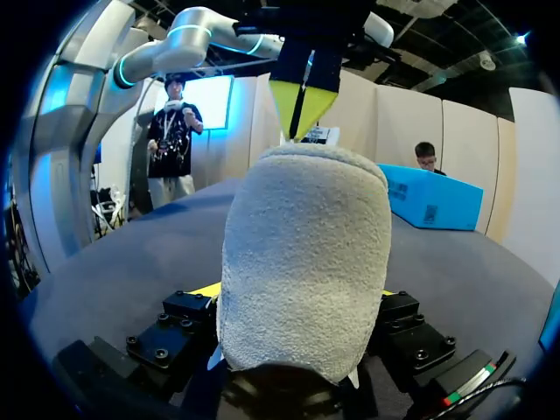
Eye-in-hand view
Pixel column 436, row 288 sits 0.16 m from the camera.
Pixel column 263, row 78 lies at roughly 1.63 m from the camera.
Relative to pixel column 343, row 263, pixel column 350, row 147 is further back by 1.57 m.
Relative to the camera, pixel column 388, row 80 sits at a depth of 3.72 m.
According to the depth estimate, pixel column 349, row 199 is 0.06 m from the camera.
